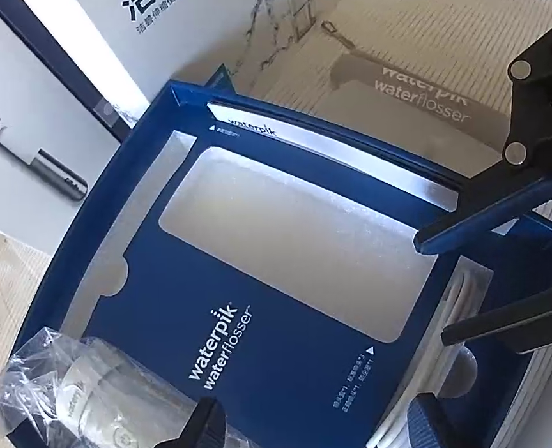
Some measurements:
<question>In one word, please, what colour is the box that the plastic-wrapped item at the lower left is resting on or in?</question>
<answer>Blue</answer>
<question>What's the z-distance of the spot at pixel (x=419, y=94) from the camera in centimetres? Just the number.</question>
<answer>23.3</answer>
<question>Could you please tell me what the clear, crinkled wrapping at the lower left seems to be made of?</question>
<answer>It seems to be made of thin, transparent plastic.</answer>
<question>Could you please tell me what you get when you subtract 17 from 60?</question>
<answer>Forty-three</answer>
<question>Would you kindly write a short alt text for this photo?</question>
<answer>Black gripper fingers reach over an open Waterpik water flosser package with a plastic-wrapped item in one corner.</answer>
